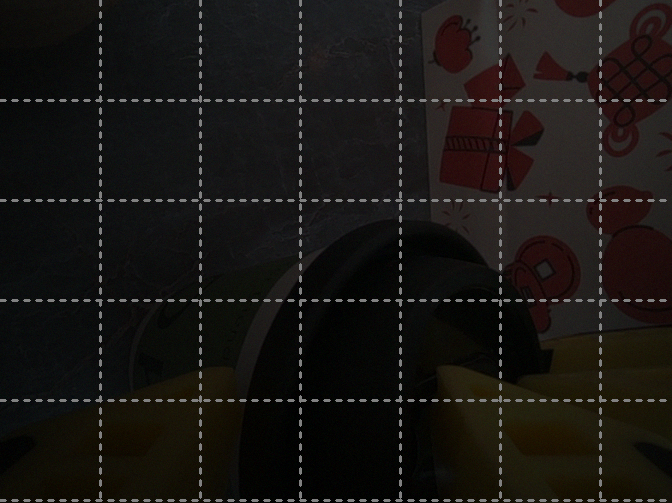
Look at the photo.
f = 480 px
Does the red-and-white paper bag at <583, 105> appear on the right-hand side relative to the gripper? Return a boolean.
true
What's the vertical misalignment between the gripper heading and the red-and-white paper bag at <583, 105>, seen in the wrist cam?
up 21 millimeters
